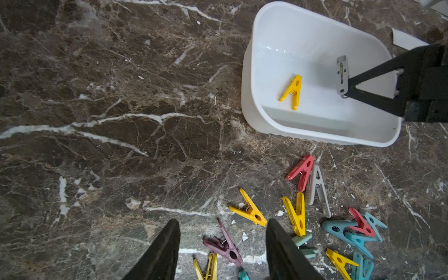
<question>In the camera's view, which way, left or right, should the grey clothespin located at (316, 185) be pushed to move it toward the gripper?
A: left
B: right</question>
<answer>A</answer>
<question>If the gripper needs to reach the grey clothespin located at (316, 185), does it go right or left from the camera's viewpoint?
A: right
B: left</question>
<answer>A</answer>
